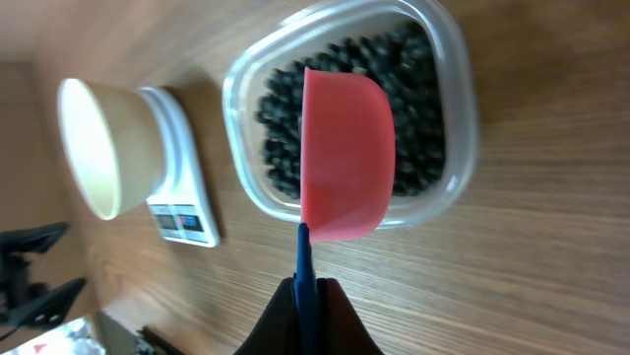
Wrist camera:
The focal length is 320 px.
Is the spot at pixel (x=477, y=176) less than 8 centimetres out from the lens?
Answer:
No
